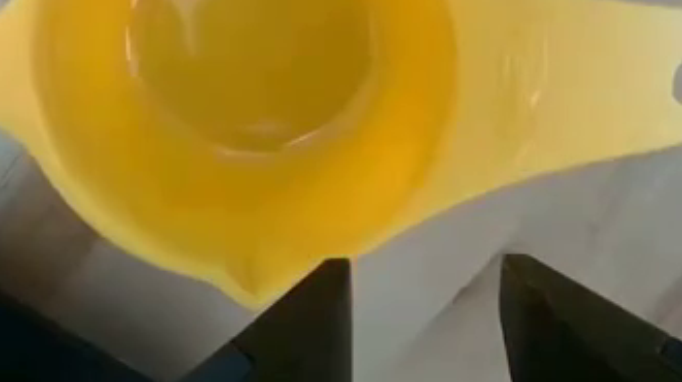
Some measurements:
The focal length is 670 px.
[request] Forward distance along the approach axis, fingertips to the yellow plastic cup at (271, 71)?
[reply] I'd say 6.1 centimetres.
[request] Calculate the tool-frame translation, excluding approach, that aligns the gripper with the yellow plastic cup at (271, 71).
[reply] Shift 3.2 centimetres left and 2.3 centimetres up.
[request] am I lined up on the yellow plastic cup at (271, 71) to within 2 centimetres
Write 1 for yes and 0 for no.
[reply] 0
